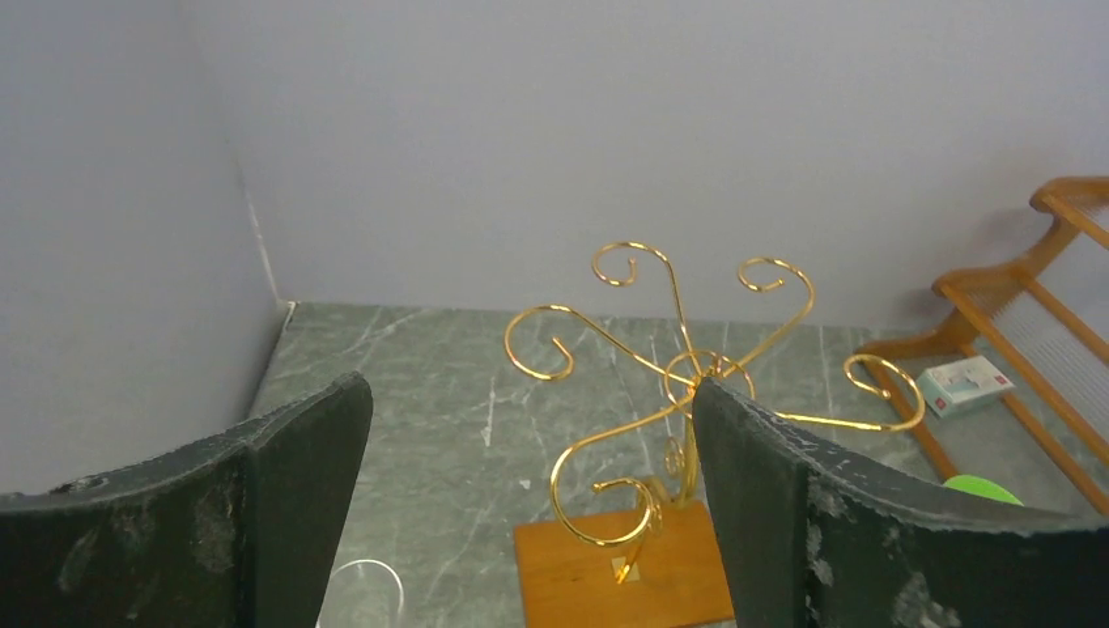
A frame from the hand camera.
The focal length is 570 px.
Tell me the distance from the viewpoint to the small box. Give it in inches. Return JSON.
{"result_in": 29.1}
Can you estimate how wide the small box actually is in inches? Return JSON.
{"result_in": 2.6}
